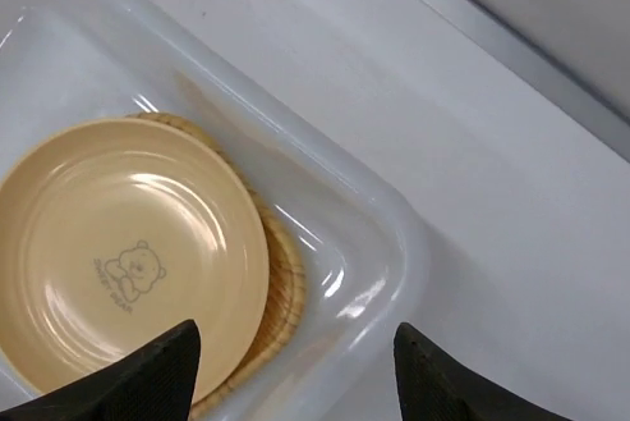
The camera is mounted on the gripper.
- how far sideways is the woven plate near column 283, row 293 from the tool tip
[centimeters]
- 1.7 cm to the left
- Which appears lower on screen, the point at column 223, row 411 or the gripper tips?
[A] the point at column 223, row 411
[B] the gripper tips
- A
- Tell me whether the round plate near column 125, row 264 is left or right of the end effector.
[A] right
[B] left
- B
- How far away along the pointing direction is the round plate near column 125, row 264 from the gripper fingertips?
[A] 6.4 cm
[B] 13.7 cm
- B
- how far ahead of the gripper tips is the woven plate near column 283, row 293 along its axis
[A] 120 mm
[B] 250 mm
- A
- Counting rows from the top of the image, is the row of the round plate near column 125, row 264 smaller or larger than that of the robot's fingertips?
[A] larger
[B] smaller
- B
